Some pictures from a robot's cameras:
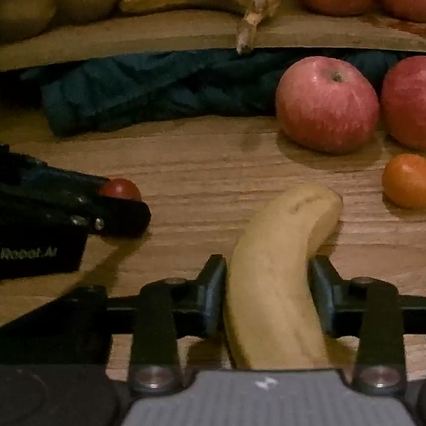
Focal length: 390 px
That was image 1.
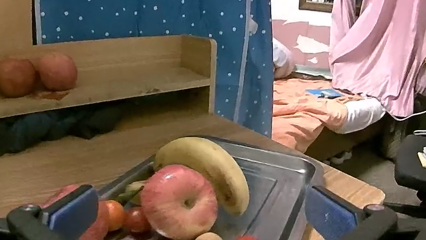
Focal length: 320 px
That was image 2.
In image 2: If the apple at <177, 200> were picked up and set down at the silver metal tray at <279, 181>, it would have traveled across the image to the right.
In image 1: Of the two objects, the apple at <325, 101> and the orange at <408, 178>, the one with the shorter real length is the orange.
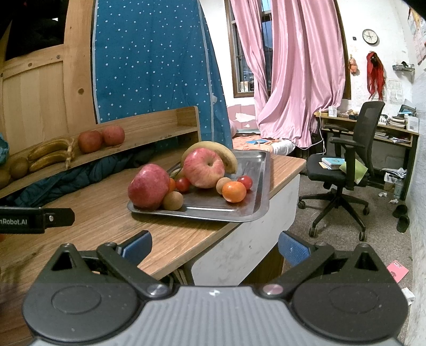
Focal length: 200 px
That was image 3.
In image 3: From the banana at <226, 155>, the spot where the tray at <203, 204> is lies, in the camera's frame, 0.039 meters left, 0.082 meters down and 0.074 meters back.
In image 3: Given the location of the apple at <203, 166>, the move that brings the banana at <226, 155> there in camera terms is 0.040 meters left, 0.025 meters down and 0.057 meters back.
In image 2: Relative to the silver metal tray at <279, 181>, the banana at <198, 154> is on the left in the image.
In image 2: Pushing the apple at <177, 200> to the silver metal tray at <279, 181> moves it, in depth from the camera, farther
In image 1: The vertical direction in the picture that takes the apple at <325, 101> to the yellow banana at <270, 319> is down.
